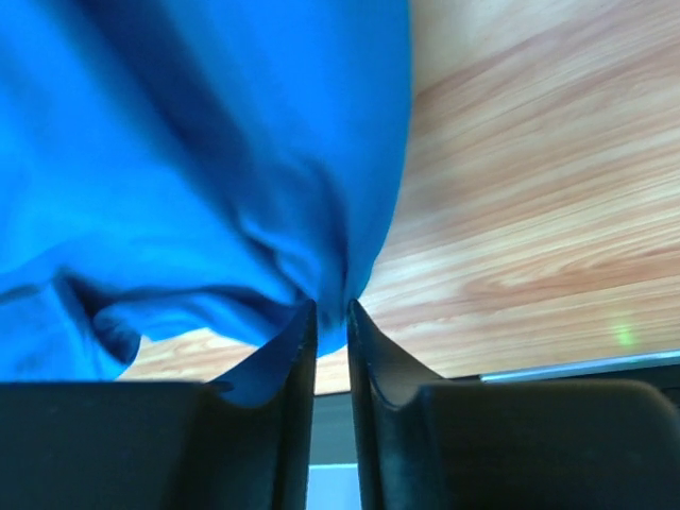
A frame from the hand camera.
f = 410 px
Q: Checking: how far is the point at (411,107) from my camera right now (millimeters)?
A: 117 mm
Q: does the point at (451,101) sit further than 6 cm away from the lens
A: yes
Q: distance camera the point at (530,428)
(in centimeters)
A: 3.1 cm
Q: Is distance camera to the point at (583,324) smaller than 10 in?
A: yes
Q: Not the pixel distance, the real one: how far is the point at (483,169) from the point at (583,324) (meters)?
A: 0.101 m
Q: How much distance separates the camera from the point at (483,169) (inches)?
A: 5.1 in
